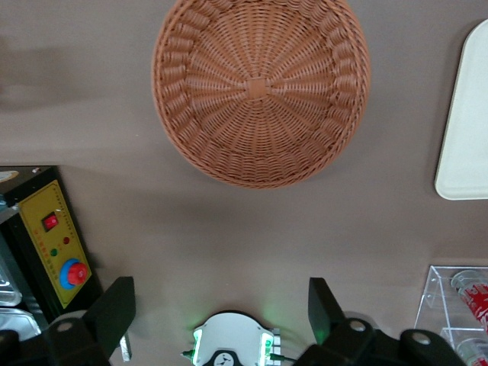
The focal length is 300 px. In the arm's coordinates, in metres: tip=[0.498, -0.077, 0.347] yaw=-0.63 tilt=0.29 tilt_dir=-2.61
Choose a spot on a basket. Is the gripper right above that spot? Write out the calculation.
Basket: pixel (261, 80)
Spot straight below the gripper: (262, 131)
Gap right in the image ≈ -0.002 m
Gap up in the image ≈ 0.077 m
Image right, in the arm's axes = (cos(yaw), sin(yaw)) = (cos(-0.63), sin(-0.63)) = (0.808, -0.589)
Image up, in the arm's axes = (-sin(yaw), cos(yaw)) = (0.589, 0.808)
Move = gap right × image right + gap up × image up = -0.002 × (0.808, -0.589) + 0.077 × (0.589, 0.808) = (0.044, 0.063) m
Target = tip + move = (0.498, -0.077) + (0.044, 0.063) = (0.542, -0.014) m
Distance to move = √(0.044² + 0.063²) = 0.077 m
Lined up (within 0.02 m)? 0.077 ≥ 0.02, so no
